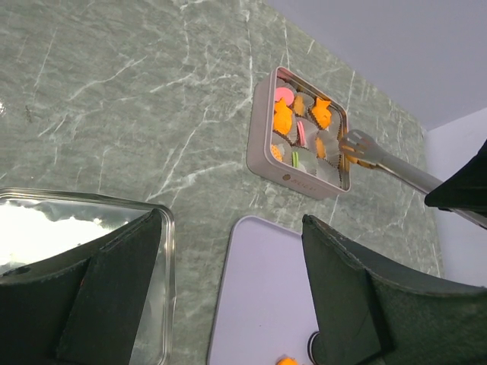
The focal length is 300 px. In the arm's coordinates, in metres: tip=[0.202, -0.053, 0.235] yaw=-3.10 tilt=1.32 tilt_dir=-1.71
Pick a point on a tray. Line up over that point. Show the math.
Tray: at (74, 218)
Spot straight below the gripper: (116, 262)
Error right in the image ≈ -0.049 m
Error up in the image ≈ 0.040 m
Image right, in the arm's axes = (cos(yaw), sin(yaw)) = (cos(-3.10), sin(-3.10)) = (-0.999, -0.042)
Image up, in the arm's axes = (-sin(yaw), cos(yaw)) = (0.042, -0.999)
Move = error right · image right + error up · image up = -0.049 · (-0.999, -0.042) + 0.040 · (0.042, -0.999) = (0.051, -0.038) m
Target = tip + move = (0.202, -0.053) + (0.051, -0.038) = (0.253, -0.091) m
Length of the move = √(0.051² + (-0.038)²) = 0.064 m
Already lined up (within 0.02 m)? 0.064 ≥ 0.02, so no
